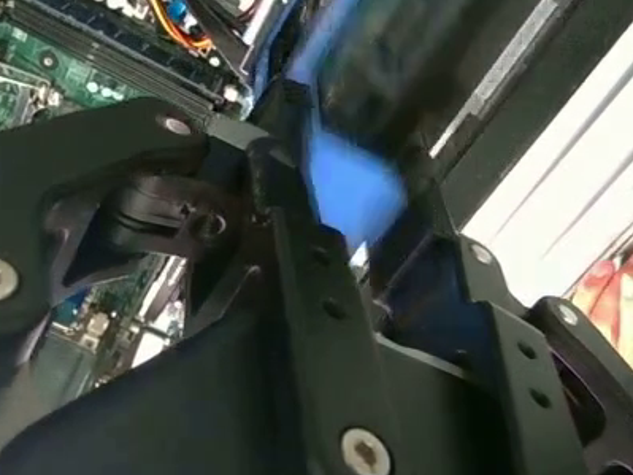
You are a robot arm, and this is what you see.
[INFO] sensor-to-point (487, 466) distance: 80 mm
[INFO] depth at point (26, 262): 69 mm
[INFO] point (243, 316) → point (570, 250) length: 415 mm
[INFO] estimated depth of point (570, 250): 452 mm
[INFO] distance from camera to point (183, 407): 68 mm
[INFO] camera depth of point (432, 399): 85 mm
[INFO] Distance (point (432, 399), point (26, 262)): 53 mm
